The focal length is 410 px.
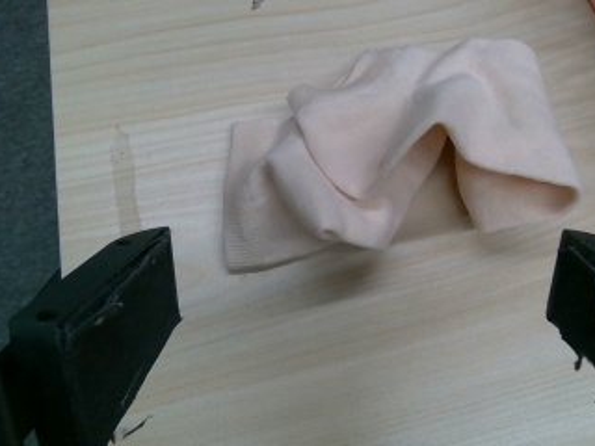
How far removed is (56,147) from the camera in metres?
0.200

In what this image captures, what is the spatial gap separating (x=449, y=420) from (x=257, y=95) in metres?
0.172

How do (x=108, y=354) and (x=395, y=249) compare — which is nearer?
(x=108, y=354)

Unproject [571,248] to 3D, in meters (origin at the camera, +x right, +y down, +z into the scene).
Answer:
(0.058, 0.005, 0.081)

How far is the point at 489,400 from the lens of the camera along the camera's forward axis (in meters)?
0.159

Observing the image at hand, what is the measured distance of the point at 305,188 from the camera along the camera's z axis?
16.5 cm

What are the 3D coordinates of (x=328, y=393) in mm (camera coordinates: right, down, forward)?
(13, 69, 163)

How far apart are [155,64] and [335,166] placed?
113mm

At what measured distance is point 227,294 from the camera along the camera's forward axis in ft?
0.578

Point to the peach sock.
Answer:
(396, 151)

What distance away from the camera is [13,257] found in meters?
0.863

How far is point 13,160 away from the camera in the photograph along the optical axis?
0.931 metres

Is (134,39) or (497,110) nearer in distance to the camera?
(497,110)

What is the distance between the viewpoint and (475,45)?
186mm

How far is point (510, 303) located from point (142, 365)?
6.04 inches

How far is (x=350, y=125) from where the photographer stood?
179 millimetres

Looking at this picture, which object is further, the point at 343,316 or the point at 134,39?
the point at 134,39

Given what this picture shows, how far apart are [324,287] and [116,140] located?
122 millimetres
